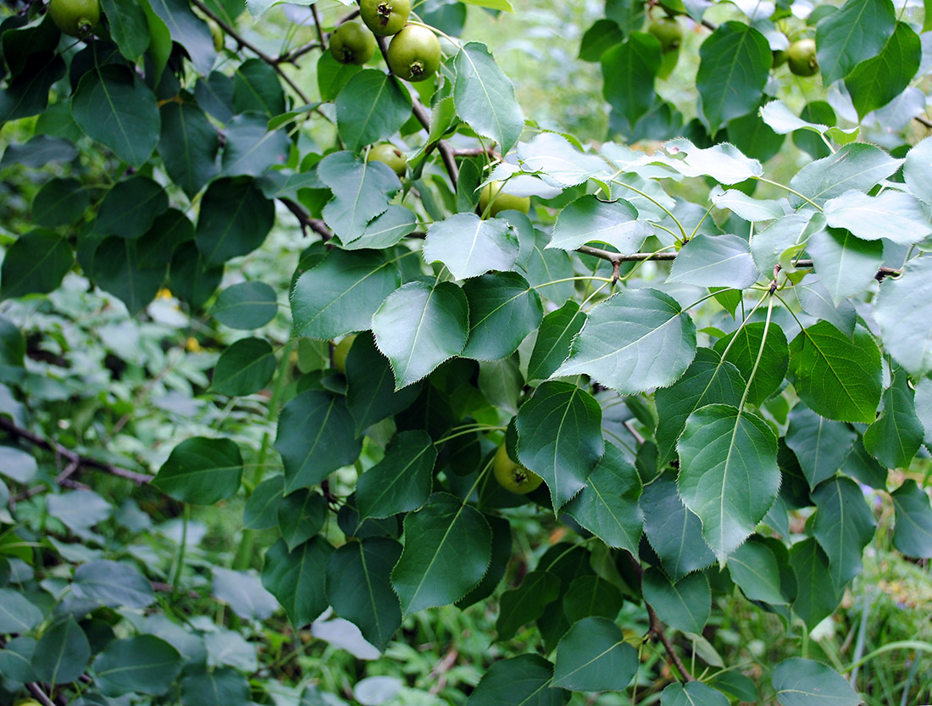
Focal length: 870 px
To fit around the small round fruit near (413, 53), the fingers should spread 31 mm.
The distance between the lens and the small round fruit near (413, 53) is 478 mm.
